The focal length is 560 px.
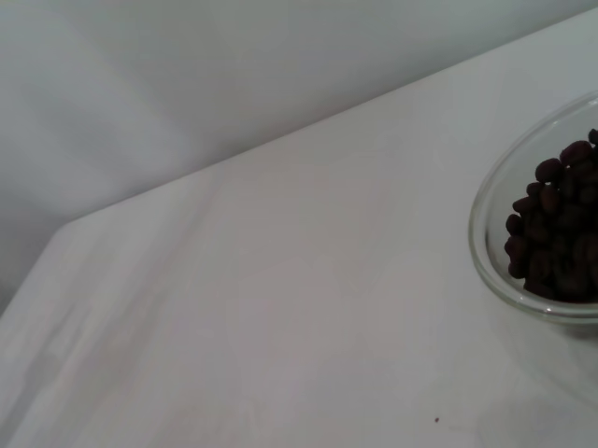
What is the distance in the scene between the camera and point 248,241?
462 millimetres

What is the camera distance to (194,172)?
644 millimetres

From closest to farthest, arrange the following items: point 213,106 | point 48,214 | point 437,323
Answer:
point 437,323 < point 213,106 < point 48,214

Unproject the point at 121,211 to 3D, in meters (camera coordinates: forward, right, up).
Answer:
(0.727, -0.235, 0.018)

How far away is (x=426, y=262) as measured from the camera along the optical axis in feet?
1.022

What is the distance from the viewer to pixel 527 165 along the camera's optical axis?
20.0cm

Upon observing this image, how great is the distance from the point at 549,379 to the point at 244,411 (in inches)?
7.13

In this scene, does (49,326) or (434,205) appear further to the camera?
(49,326)

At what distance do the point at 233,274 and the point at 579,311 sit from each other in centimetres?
32.4

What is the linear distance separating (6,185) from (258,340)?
1.877 ft

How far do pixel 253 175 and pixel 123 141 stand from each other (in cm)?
19.5

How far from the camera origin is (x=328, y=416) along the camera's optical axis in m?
0.291

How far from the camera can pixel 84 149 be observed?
2.205 feet

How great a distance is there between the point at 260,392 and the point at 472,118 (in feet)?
0.712

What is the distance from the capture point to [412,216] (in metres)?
0.344

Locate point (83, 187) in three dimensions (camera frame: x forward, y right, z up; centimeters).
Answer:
(74.2, -28.9, 5.0)

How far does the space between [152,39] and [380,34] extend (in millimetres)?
204

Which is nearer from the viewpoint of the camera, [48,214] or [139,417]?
[139,417]

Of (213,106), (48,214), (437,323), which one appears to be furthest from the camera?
(48,214)

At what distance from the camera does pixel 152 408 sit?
16.03 inches

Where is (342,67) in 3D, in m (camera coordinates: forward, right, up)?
(0.477, 0.031, 0.133)

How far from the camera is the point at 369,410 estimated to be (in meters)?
0.276

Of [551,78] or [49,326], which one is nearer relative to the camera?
[551,78]
